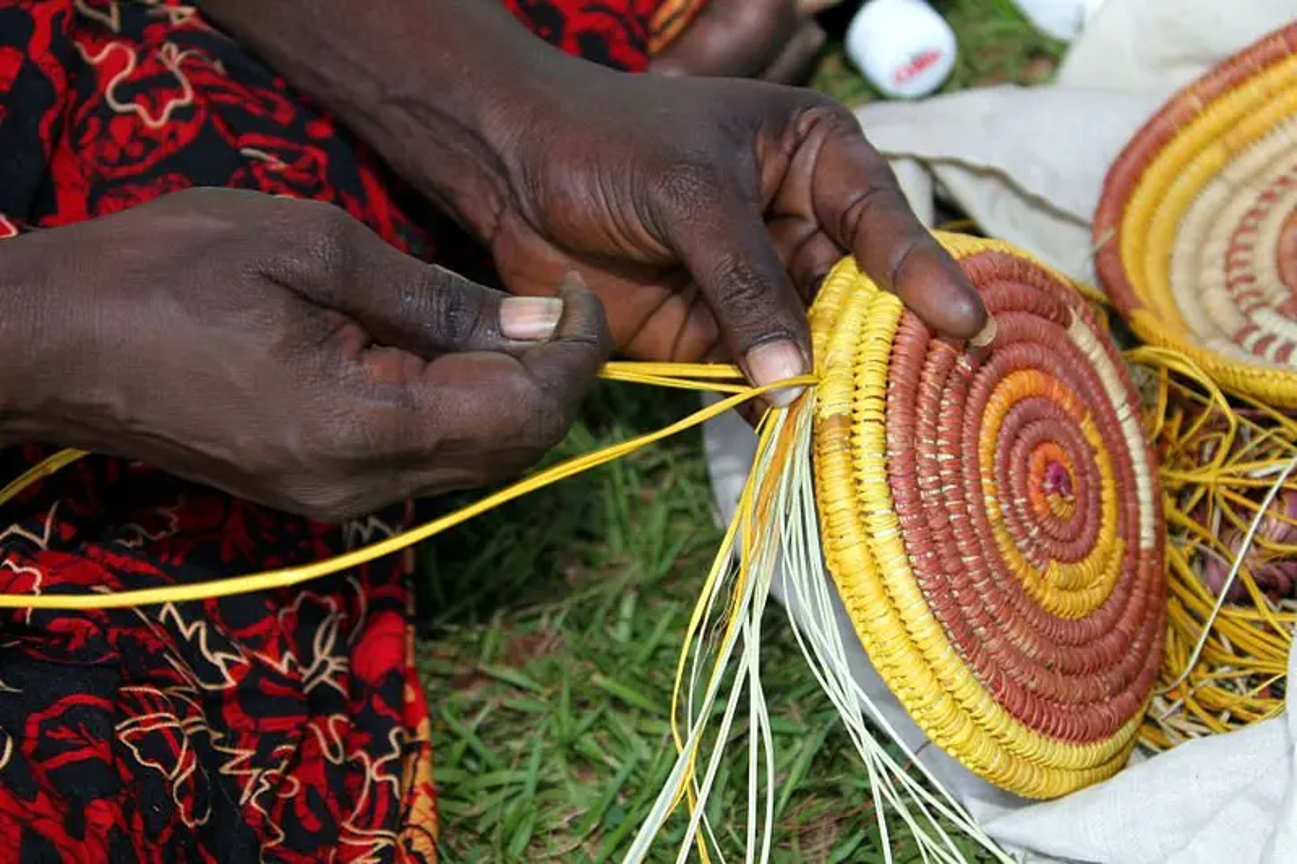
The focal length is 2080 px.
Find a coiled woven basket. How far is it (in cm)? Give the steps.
Pixel: (991, 522)
Opposite edges: (942, 235), (1069, 790)
Span in the image = sqrt((1069 - 942)^2 + (790 - 235)^2) = 569 px
True span ≈ 17.0 cm
Distance from the camera = focal length * true span / span in the image = 2080 * 17.0 / 569 = 62.1 cm
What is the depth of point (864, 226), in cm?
62.7
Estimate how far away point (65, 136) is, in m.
0.683
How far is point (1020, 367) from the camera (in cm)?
64.5
